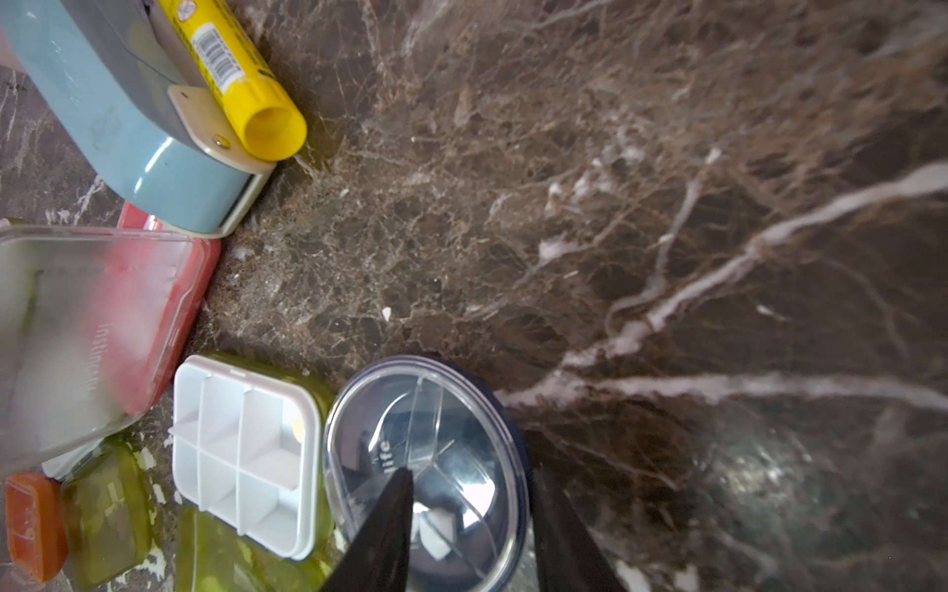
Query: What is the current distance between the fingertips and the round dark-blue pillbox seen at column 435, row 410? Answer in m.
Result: 0.02 meters.
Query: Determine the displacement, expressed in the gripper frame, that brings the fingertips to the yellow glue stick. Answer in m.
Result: 0.09 meters to the left; 0.10 meters up; 0.09 meters forward.
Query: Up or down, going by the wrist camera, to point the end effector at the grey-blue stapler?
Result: Up.
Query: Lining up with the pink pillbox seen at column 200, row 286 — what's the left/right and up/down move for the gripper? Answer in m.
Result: 0.13 meters to the left; 0.02 meters up.
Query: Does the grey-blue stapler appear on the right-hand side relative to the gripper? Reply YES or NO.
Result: NO.
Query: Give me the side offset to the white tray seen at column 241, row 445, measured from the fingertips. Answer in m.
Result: 0.09 meters to the left.
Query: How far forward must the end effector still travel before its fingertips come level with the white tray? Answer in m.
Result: 0.03 meters.
